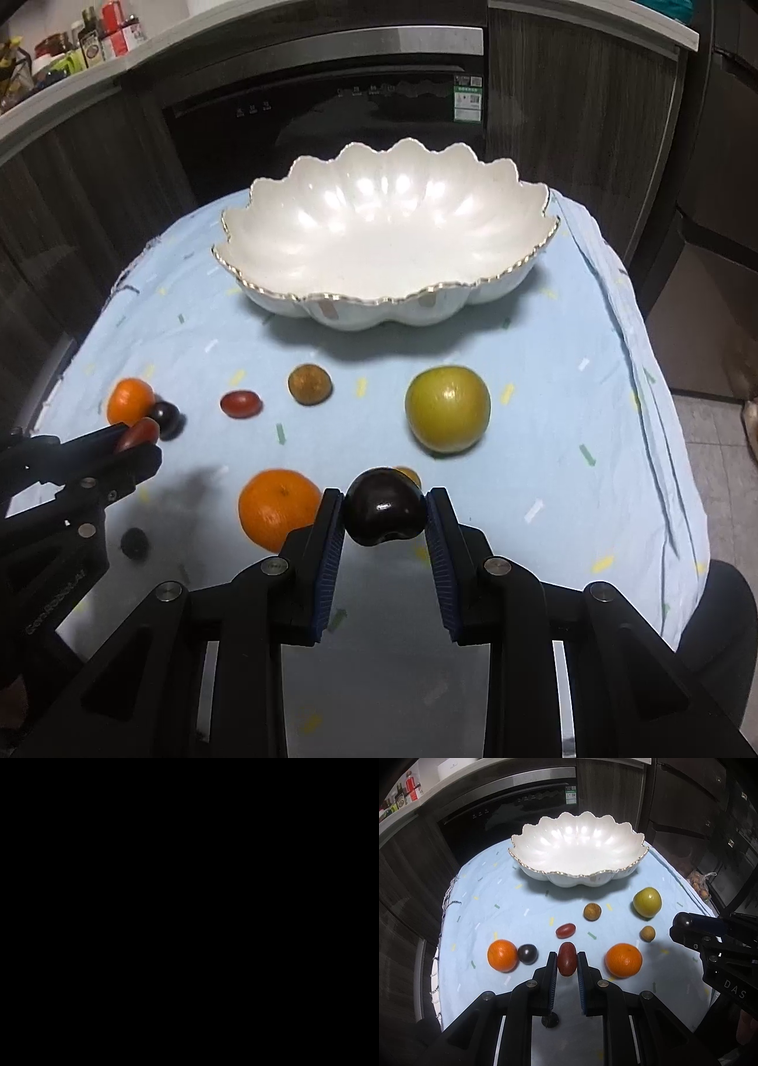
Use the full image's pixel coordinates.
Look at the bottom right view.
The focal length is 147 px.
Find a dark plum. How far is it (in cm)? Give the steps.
Pixel: (527, 954)
Endpoints: (517, 954), (538, 954)
Span in pixels = 538 - 517 = 21 px
True span ≈ 2.7 cm
Distance from the camera = focal length × true span / span in pixels = 147 × 2.7 / 21 = 18.9 cm
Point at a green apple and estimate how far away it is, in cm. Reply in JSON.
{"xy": [647, 902], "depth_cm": 18.9}
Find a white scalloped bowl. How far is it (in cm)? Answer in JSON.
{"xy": [544, 841], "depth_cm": 33.1}
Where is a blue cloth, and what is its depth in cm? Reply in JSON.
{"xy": [492, 899], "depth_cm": 26.0}
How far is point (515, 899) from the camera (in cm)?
25.7
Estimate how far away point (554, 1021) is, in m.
0.14
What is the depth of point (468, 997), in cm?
16.1
